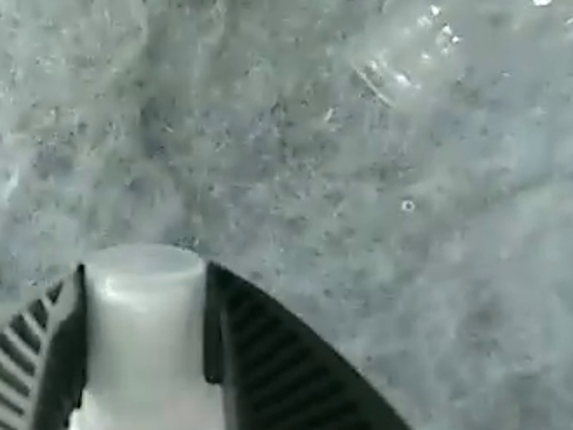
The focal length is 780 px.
The distance between the camera and the spot at (417, 282) comes out to 16 cm.
Relative to the camera, the spot at (75, 307) sits at a depth of 12 cm.
In this image, the depth of the spot at (155, 204) is roughly 16 cm.
The picture puts the spot at (40, 155) at a depth of 16 cm.
